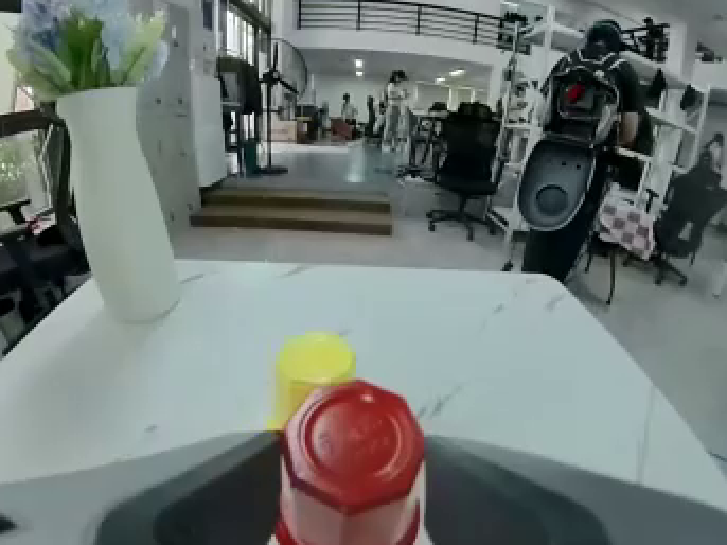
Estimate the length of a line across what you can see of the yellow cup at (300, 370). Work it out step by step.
True span ≈ 5.5 cm
Opposite edges: (273, 390), (346, 339)
Span in pixels = √((346 − 273)² + (390 − 339)²) = 89 px
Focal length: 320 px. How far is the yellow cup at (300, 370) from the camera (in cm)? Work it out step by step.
Distance from the camera = focal length × true span ÷ span in pixels = 320 × 5.5 ÷ 89 = 19.8 cm
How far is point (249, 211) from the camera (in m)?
2.766
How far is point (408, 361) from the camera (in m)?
0.297
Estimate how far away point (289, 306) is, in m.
0.366
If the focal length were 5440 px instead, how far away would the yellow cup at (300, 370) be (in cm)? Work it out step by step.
Distance from the camera = focal length × true span ÷ span in pixels = 5440 × 5.5 ÷ 89 = 336.2 cm
